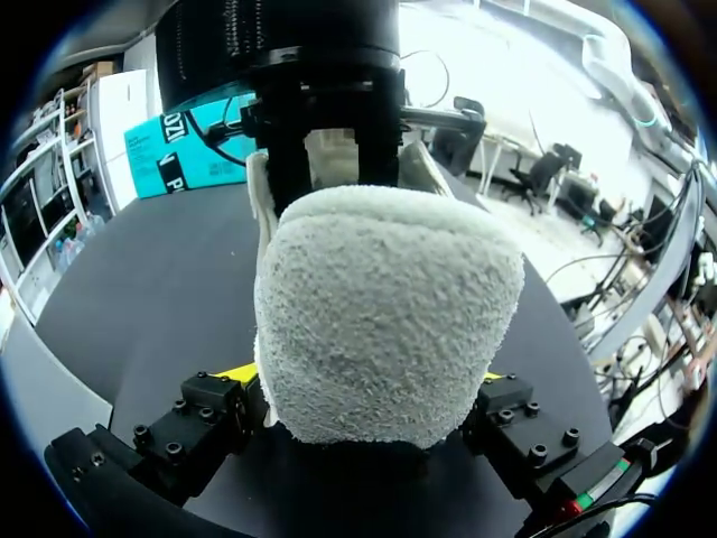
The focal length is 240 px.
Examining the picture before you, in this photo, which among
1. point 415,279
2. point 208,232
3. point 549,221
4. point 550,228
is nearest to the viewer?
point 415,279

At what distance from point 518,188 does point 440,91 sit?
1.695 meters

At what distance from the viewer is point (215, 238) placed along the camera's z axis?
219 mm

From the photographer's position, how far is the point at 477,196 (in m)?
2.478

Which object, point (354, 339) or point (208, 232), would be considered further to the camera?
point (208, 232)

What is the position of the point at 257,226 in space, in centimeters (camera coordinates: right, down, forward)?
(-11.2, -5.3, 23.7)

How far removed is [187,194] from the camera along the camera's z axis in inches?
12.26

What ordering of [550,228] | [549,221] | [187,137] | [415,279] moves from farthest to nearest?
1. [549,221]
2. [550,228]
3. [187,137]
4. [415,279]

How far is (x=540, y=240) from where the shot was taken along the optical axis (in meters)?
1.937

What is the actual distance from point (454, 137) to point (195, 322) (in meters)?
2.222

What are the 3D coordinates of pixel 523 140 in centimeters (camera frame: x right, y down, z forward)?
(252.4, -208.9, 255.1)

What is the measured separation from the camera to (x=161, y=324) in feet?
0.438

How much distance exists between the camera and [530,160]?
2.471 meters

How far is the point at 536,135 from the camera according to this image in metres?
2.438

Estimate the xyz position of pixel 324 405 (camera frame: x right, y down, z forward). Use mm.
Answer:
(-10, 35, 56)

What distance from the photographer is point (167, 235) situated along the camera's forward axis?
0.720 ft

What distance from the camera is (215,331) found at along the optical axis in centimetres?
13.9

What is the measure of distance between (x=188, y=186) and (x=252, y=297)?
0.324 m

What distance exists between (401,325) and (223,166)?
1.294 feet

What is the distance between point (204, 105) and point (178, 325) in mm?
326

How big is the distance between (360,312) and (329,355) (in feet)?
0.043

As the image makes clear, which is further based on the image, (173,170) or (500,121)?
(500,121)

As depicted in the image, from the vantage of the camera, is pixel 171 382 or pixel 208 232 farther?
pixel 208 232
